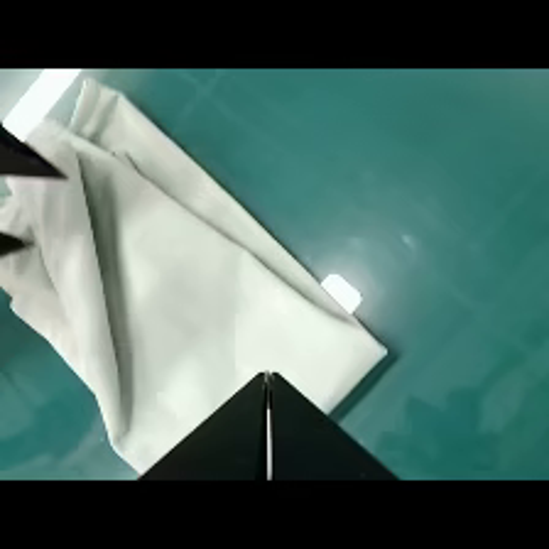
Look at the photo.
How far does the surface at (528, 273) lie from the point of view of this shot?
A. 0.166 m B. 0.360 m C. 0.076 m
B

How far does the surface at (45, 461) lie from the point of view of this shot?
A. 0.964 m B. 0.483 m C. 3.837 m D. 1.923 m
B

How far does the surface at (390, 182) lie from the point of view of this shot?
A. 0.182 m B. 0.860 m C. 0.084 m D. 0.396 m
D

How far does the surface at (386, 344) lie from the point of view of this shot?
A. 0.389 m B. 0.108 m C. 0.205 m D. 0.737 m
A

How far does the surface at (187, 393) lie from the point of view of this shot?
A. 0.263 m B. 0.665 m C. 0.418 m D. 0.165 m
C

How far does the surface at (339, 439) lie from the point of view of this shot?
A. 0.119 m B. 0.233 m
A

